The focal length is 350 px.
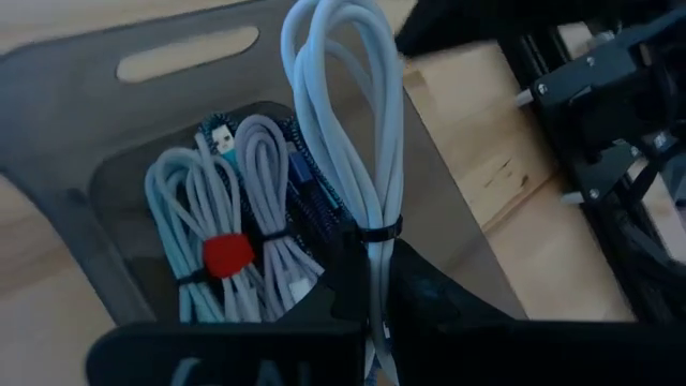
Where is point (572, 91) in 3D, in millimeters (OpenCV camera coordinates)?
(220, -101, 333)

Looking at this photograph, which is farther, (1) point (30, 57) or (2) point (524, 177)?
(2) point (524, 177)

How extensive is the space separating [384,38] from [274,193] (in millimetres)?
110

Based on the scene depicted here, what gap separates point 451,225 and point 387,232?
0.190m

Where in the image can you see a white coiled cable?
(343,118)

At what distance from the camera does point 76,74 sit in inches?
6.73

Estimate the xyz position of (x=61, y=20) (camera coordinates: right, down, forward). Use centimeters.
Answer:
(-14.2, -8.8, 17.2)

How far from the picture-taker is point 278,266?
17.2 centimetres

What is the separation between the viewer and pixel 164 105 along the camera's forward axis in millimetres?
187

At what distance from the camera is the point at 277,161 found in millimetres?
183

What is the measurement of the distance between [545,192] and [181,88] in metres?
0.318

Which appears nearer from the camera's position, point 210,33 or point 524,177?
point 210,33

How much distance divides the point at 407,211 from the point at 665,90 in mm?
224

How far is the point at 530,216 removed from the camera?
0.312m

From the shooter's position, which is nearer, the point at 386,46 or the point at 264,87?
the point at 386,46

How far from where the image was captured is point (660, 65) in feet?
0.873

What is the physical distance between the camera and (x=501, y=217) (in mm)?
294

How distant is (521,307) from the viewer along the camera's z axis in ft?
0.935
